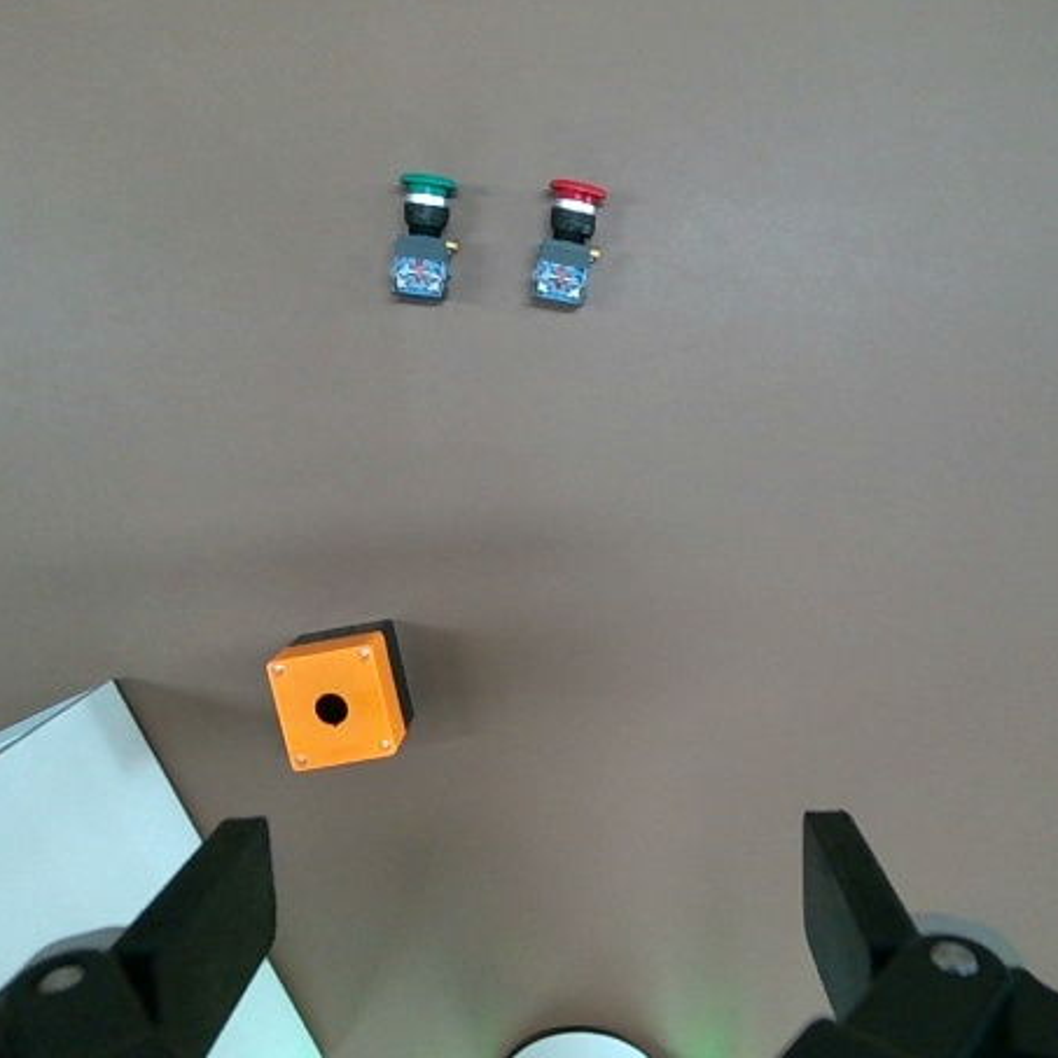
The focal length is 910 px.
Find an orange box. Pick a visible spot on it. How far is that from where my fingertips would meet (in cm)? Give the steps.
Where the fingertips would meet: at (539, 830), depth: about 16.4 cm
Orange box: at (342, 694), depth: about 59.5 cm
Ahead = object depth - fingertip depth = 59.5 - 16.4 = 43.1 cm
Right of the fingertips: about -15.9 cm
Down from the fingertips: about 6.8 cm
Straight-line distance = sqrt(ahead^2 + right^2 + down^2) = sqrt(43.1^2 + (-15.9)^2 + 6.8^2) = 46.4 cm
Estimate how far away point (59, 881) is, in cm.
52.2
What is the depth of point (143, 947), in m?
0.114
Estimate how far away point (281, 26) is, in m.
0.595
